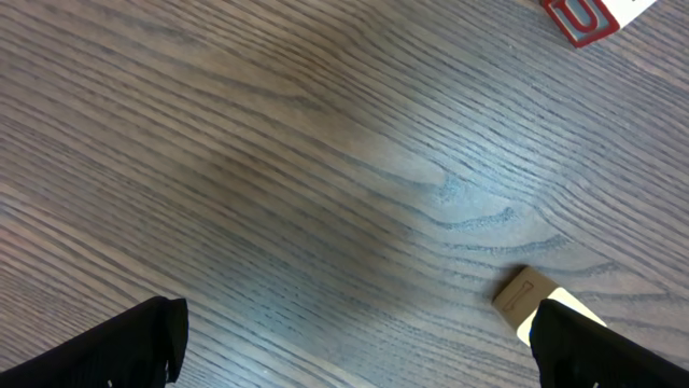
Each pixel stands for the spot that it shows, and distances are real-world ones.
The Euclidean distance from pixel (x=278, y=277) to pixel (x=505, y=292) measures 0.123m.
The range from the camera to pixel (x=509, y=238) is 0.186m.
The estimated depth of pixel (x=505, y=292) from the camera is 0.184m.
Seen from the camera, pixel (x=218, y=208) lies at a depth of 0.192m.
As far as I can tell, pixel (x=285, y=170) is 0.189m from the camera.
